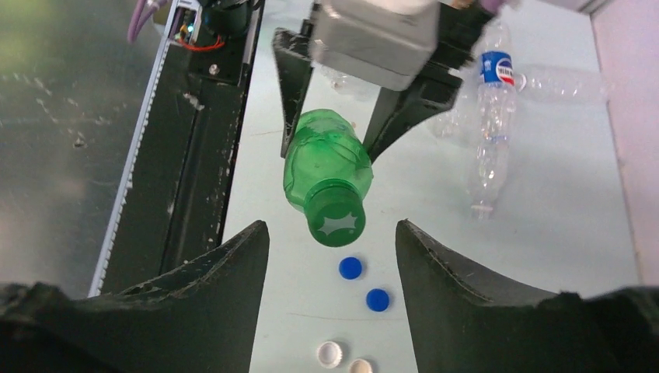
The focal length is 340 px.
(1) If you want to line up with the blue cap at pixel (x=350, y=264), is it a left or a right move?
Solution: Going by the photo, right.
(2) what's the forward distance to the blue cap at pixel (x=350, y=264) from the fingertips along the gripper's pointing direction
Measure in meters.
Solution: 0.128 m along the approach axis.
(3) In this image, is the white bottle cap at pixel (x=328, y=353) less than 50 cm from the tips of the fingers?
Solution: yes
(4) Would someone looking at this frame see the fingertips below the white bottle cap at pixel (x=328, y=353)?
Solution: No.
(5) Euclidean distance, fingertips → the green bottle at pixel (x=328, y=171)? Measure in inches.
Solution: I estimate 1.9 in.
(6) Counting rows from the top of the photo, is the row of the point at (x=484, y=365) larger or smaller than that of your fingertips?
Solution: The row number is larger for the point at (x=484, y=365).
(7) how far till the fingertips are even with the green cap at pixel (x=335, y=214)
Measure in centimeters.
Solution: Roughly 1.4 cm ahead of the tips.
